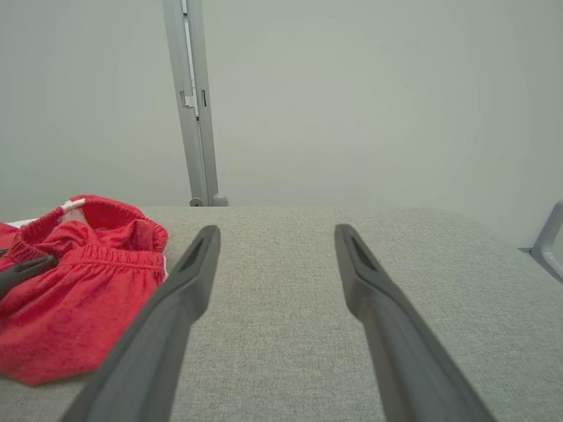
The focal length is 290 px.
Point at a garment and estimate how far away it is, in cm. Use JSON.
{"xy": [44, 334], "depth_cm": 19.3}
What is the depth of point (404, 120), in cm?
67.1
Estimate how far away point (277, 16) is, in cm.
58.5
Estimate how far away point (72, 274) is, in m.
0.211
